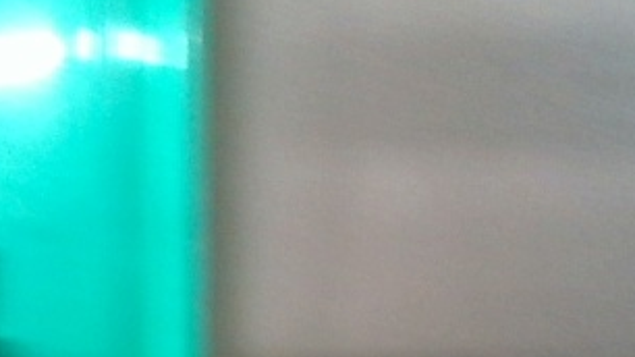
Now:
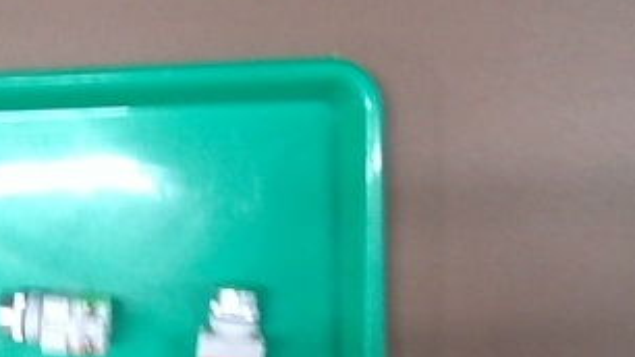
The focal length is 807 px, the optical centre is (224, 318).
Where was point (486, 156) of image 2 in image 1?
out of view
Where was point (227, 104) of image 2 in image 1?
out of view
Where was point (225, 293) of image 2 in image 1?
out of view
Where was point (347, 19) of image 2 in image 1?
out of view
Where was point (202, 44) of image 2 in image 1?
out of view
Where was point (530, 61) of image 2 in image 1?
out of view
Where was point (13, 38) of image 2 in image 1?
out of view
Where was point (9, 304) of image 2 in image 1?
out of view
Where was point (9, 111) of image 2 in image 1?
out of view
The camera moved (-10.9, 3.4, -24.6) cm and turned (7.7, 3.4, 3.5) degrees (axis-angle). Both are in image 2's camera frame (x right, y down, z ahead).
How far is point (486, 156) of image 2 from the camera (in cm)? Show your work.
In image 1: out of view, so can't triangulate
Depth by eye ≈ 46.7 cm
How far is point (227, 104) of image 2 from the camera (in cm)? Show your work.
In image 1: out of view, so can't triangulate
Depth by eye ≈ 46.1 cm
